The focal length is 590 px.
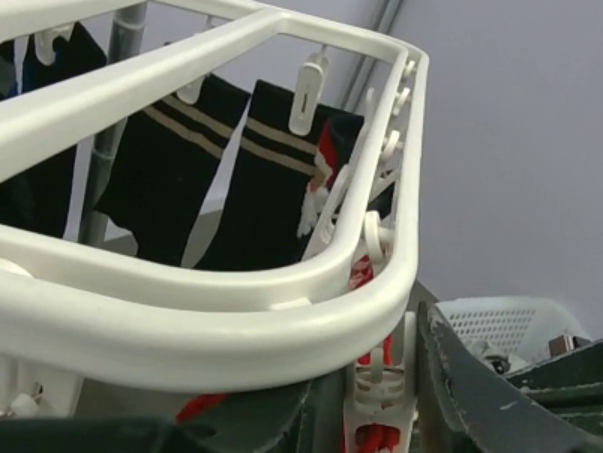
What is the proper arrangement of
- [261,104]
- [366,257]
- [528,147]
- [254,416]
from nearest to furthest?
[254,416]
[366,257]
[261,104]
[528,147]

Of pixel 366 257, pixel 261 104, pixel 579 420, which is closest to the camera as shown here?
pixel 366 257

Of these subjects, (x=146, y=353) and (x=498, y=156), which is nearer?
(x=146, y=353)

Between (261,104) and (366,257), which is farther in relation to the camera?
(261,104)

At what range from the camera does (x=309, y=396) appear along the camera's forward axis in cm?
9.0

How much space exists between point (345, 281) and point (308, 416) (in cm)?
4.1

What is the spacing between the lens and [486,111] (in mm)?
844

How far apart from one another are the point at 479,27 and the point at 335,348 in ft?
2.71

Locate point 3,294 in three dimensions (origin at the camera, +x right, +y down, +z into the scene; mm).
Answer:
(-45, 11, 95)

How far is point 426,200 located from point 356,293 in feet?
2.85

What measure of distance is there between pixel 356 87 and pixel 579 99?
1.205 ft

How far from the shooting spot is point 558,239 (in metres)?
0.81

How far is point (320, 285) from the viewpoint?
0.11 m

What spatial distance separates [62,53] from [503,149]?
65.5 centimetres

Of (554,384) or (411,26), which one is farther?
(411,26)

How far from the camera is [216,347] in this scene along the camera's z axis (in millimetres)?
91

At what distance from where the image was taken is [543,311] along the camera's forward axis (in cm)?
83.1

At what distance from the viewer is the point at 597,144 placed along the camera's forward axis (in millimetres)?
742

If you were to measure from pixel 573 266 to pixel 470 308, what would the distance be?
17.2 centimetres

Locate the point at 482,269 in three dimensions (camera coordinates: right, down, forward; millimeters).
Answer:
(290, 68, 912)

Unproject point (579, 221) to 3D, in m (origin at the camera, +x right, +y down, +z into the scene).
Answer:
(0.390, -0.008, 0.781)

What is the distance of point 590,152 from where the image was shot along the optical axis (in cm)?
75.0

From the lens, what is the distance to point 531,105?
794mm
